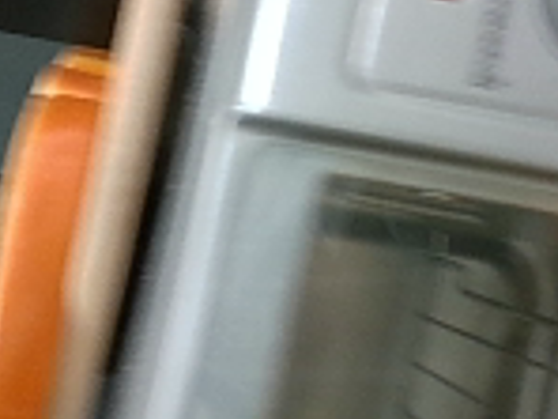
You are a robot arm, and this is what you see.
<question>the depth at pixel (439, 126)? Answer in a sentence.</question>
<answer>The image puts pixel (439, 126) at a depth of 0.227 m.</answer>
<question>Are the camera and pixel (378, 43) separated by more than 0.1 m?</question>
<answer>yes</answer>
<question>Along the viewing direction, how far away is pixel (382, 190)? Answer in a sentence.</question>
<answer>The range from the camera to pixel (382, 190) is 0.237 m.</answer>
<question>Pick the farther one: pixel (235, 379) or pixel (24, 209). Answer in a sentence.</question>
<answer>Looking at pixel (235, 379) and pixel (24, 209), the one further back is pixel (24, 209).</answer>
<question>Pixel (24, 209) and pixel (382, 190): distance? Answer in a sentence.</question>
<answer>Measured point to point, pixel (24, 209) and pixel (382, 190) are 0.104 m apart.</answer>
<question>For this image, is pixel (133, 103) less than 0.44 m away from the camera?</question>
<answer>yes</answer>
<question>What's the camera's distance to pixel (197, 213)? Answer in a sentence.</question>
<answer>The camera sees pixel (197, 213) at a depth of 0.239 m.</answer>
